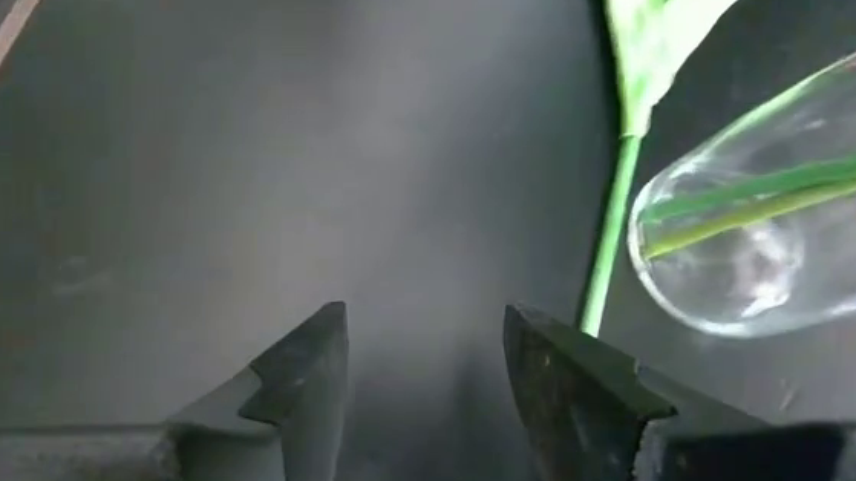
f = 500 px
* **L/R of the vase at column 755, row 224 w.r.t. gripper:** right
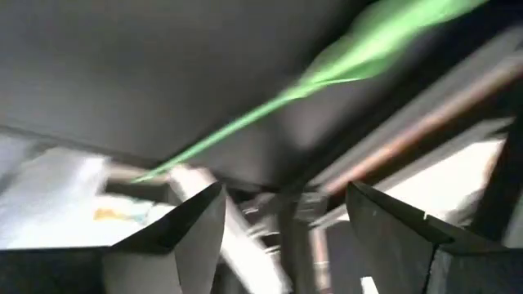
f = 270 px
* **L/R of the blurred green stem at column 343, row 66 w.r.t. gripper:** right
